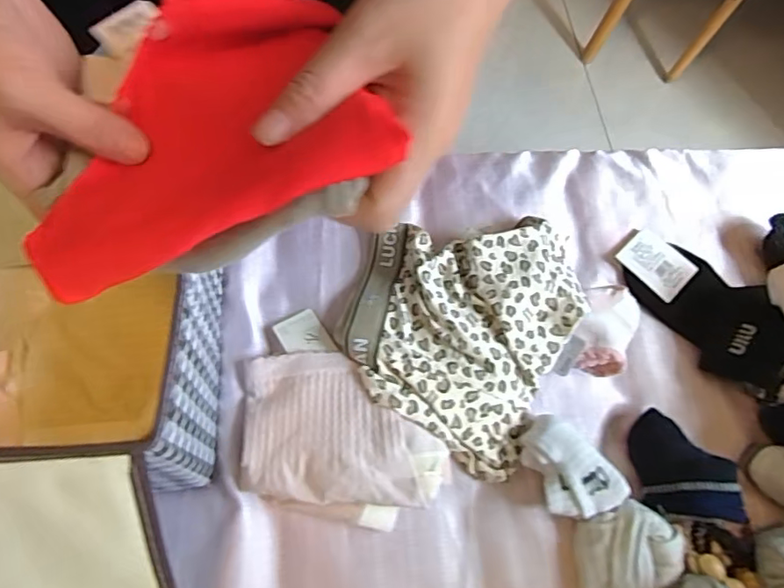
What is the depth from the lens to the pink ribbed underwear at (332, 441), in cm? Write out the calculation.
Opposite edges: (239, 462), (450, 462)
Real span parallel to the image plane ≈ 16.3 cm
Span in the image = 450 - 239 = 211 px
Focal length ≈ 530 px
Distance from the camera = focal length × real span / span in the image = 530 × 16.3 / 211 = 40.9 cm
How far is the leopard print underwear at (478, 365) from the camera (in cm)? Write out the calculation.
Opposite edges: (544, 219), (443, 444)
Real span parallel to the image plane ≈ 20.8 cm
Span in the image = √((544 - 443)² + (444 - 219)²) = 247 px
Distance from the camera = focal length × real span / span in the image = 530 × 20.8 / 247 = 44.6 cm
